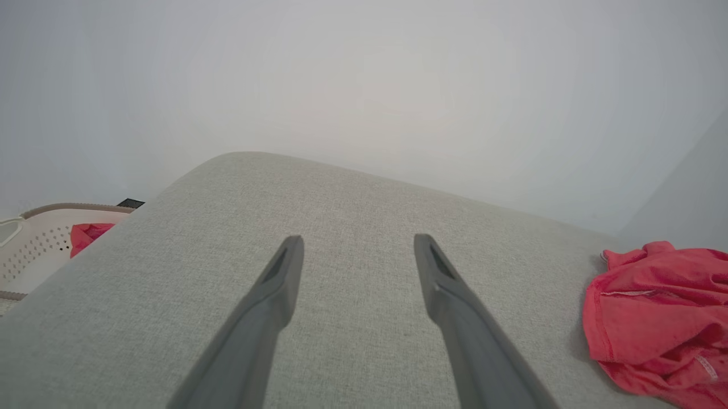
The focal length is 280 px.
How far does the camera sit from the point at (289,145)? Tell me briefly. -> About 0.656 m.
If I'm looking through this camera, how far away is the point at (57,16)? Tell me briefly. -> Looks like 0.468 m.
The point at (325,241) or the point at (139,108): which one is farther away from the camera? Tell me briefly. -> The point at (139,108) is the more distant one.
